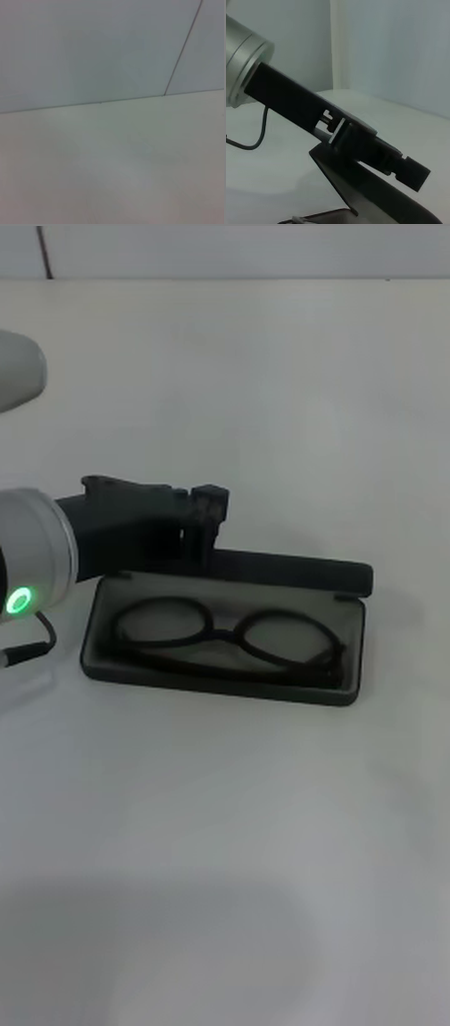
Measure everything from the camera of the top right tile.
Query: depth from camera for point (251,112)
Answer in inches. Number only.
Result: 31.9
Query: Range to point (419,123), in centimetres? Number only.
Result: 74.2
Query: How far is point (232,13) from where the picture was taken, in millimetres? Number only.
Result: 806
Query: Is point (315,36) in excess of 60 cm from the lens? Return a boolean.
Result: True
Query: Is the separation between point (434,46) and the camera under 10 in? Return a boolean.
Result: False
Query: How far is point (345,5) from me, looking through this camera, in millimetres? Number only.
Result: 878
